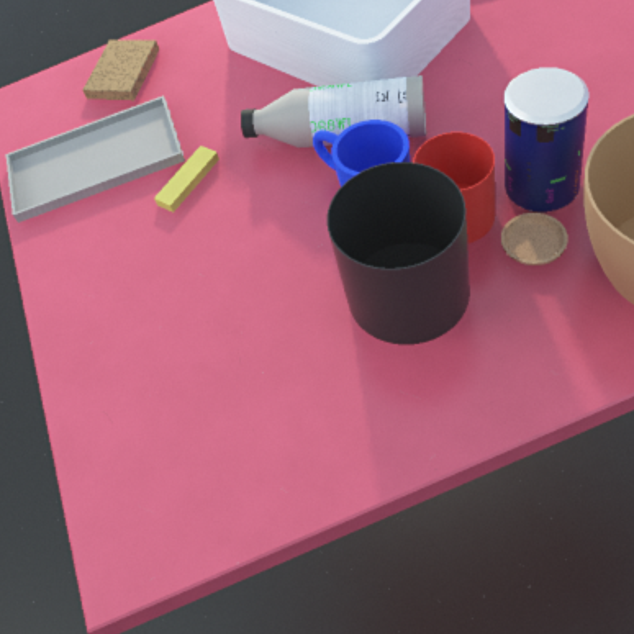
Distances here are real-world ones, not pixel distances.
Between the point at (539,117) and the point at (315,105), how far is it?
23.6 cm
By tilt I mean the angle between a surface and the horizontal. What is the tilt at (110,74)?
0°
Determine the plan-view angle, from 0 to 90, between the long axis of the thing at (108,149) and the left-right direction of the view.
18°
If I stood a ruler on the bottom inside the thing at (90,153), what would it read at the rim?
1.0 cm
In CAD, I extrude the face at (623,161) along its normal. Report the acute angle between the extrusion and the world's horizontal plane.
9°
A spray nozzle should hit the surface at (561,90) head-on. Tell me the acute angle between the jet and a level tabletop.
90°
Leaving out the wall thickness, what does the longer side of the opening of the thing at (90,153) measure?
18.9 cm
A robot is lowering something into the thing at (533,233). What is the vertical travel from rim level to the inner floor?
0.8 cm
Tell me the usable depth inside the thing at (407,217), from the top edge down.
11.0 cm
